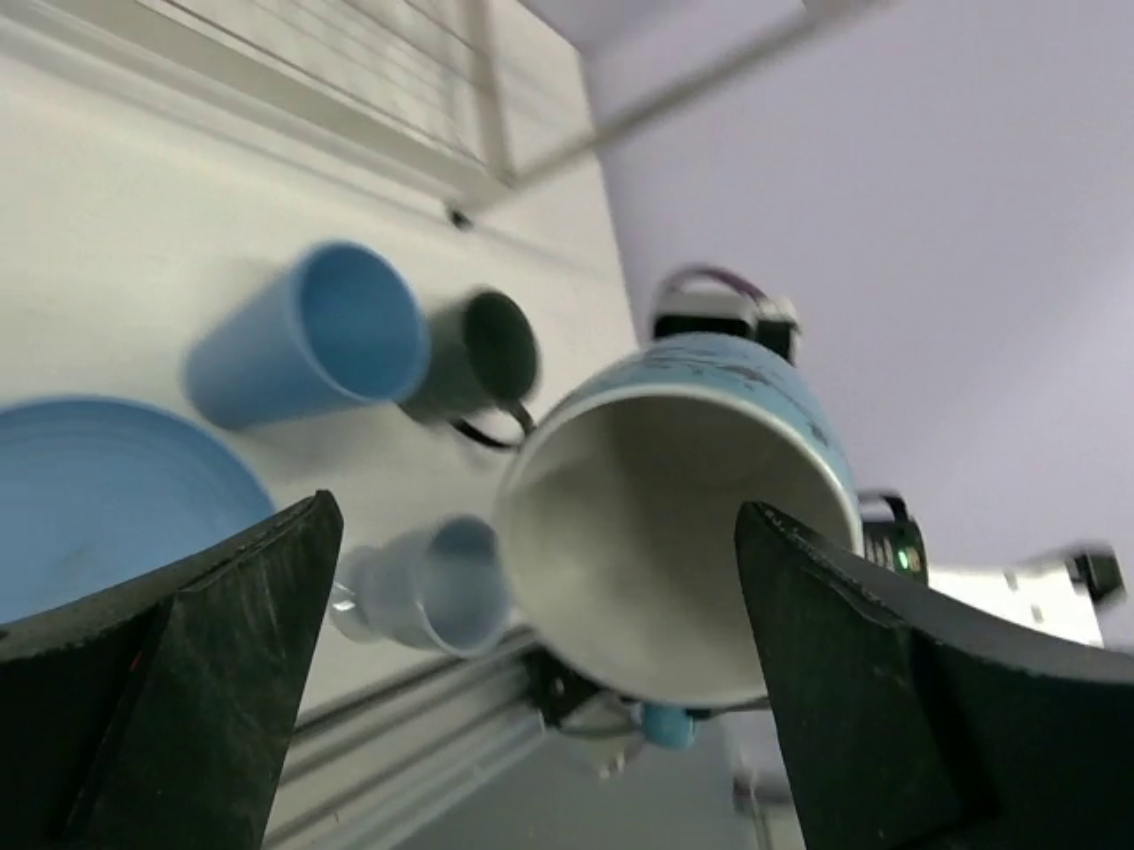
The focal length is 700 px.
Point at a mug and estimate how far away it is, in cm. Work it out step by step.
Location: (408, 610)
Edges: (419, 530), (419, 649)
Span in the image = 649 - 530 = 119 px
Physical span ≈ 7.0 cm
Distance = focal length * physical span / span in the image = 700 * 7.0 / 119 = 41.2 cm
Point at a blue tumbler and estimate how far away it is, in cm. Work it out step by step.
Location: (332, 337)
Edges: (192, 351), (421, 312)
Span in the image = sqrt((421 - 192)^2 + (351 - 312)^2) = 232 px
Physical span ≈ 13.5 cm
Distance = focal length * physical span / span in the image = 700 * 13.5 / 232 = 40.7 cm
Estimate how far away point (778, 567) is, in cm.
12.2
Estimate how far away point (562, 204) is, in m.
0.82
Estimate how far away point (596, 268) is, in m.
0.86
